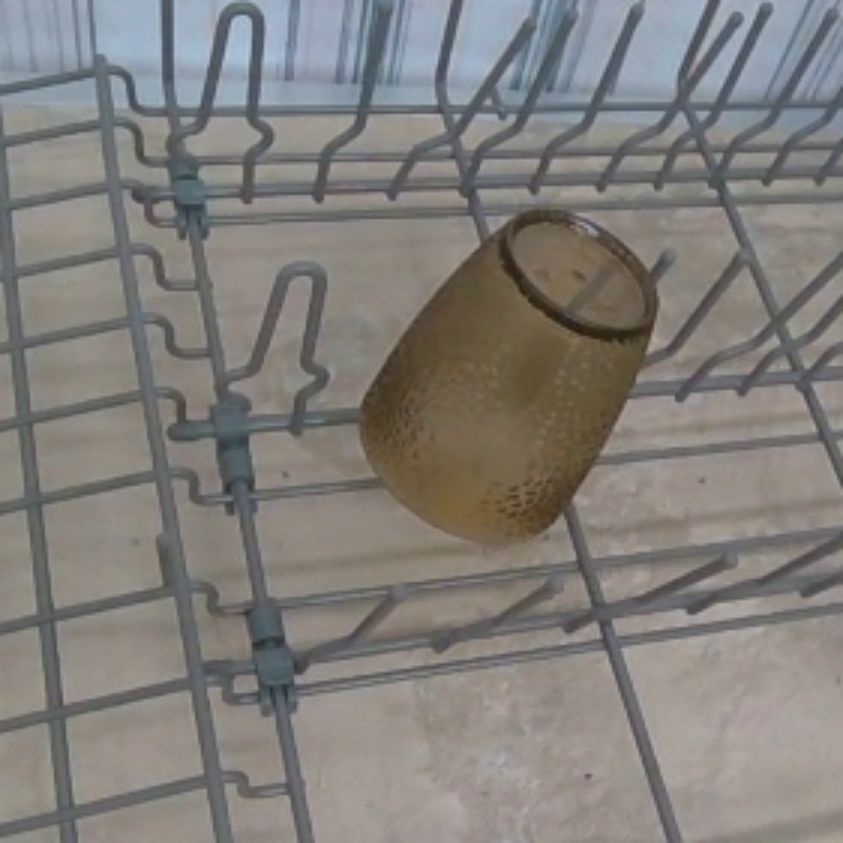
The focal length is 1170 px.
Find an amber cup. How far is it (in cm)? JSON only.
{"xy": [505, 376], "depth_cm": 32.2}
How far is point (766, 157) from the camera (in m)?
0.558
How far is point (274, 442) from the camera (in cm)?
42.8
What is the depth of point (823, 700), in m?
0.423
